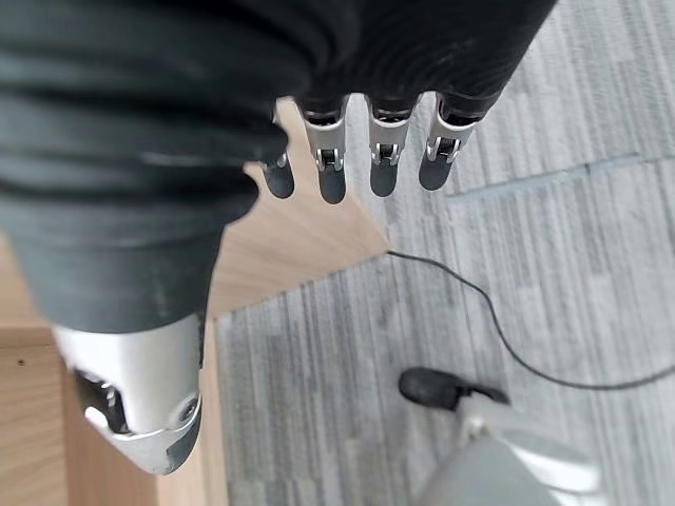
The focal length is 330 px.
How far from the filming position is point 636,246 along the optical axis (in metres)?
0.538

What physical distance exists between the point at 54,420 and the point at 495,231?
96.8 cm

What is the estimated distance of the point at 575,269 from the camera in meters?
0.558

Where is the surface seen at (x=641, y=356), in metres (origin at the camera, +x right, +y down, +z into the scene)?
(0.505, 0.139, 0.518)

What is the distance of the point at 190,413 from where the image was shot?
0.296ft

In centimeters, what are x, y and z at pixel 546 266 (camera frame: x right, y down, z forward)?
(38.6, -0.4, 57.0)

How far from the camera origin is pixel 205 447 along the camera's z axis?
0.651 m

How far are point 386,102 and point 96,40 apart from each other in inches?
3.88

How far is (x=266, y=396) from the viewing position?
2.271ft

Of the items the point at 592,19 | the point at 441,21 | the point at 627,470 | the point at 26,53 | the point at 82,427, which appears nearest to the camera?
the point at 26,53

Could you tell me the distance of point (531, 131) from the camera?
0.600m

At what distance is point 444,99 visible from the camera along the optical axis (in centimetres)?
10.8

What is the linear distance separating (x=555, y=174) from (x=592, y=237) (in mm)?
124

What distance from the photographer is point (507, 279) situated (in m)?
0.585

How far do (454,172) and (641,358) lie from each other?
1.403ft

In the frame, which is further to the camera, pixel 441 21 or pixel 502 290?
pixel 502 290

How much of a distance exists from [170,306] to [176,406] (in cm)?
3.5

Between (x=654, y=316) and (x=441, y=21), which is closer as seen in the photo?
(x=441, y=21)

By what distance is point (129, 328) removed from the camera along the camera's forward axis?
0.201 ft

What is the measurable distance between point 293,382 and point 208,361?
0.186 meters

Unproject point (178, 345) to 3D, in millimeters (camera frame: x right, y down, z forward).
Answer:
(-31, 17, 72)

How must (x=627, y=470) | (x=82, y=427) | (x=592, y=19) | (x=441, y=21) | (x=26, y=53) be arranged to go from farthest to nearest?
(x=82, y=427) > (x=592, y=19) > (x=627, y=470) > (x=441, y=21) > (x=26, y=53)
